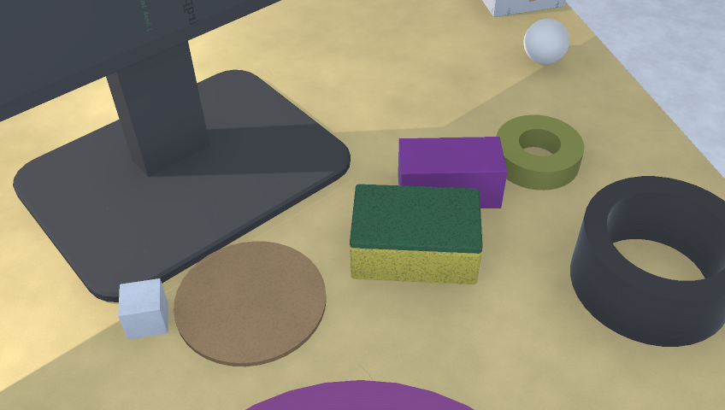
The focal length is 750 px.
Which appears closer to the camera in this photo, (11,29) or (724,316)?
(11,29)

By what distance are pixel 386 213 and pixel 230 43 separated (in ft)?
0.988

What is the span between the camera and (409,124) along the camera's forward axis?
2.043 ft

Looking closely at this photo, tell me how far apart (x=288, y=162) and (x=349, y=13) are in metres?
0.234

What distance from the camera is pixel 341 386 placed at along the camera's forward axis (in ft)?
1.395

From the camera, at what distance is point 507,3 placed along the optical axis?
0.728m

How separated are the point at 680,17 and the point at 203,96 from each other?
6.668 ft

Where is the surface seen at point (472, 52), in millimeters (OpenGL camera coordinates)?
(102, 141, -694)

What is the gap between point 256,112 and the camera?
2.036 ft

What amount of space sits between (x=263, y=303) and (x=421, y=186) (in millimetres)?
133

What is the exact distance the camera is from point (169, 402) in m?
0.445

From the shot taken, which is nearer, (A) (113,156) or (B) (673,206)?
(B) (673,206)

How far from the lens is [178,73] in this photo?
0.533 m

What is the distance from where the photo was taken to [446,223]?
49.1 cm

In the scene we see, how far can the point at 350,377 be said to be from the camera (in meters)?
0.456

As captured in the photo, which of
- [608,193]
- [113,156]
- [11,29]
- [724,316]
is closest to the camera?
[11,29]

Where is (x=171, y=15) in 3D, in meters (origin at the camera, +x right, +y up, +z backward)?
(-0.125, 0.124, -0.491)
